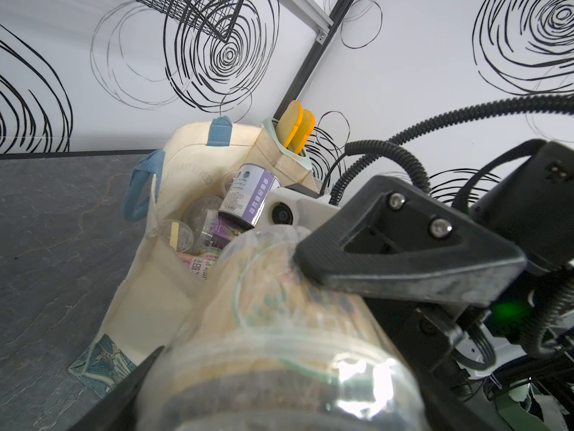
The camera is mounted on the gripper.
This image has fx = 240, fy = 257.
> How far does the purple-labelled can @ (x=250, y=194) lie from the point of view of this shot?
34.4 cm.
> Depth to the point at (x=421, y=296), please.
8.7 cm.
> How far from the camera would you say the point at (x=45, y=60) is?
36.1 cm.
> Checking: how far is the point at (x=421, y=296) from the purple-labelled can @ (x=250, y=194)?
28.2 cm.
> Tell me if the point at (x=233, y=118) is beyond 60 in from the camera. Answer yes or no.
No.
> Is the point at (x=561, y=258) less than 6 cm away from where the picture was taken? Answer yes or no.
No.
